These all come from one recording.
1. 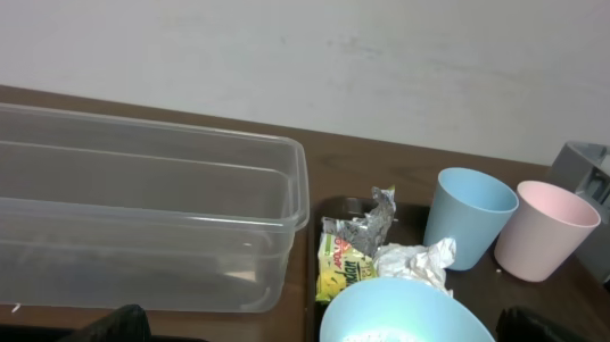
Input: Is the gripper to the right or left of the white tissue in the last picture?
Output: left
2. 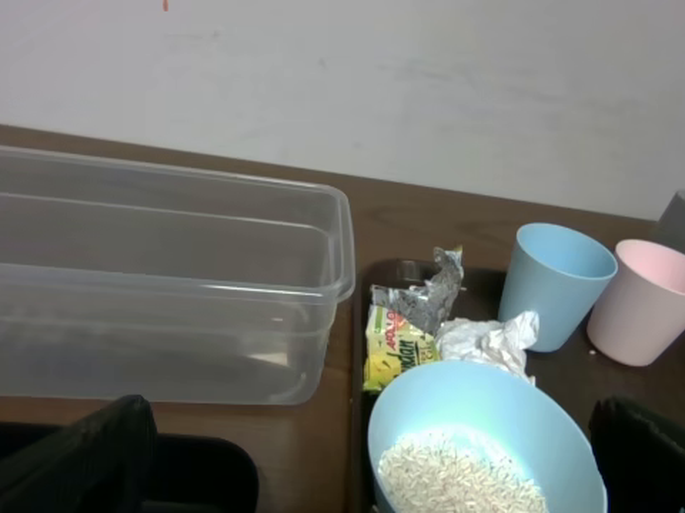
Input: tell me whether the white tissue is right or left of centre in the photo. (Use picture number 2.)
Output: right
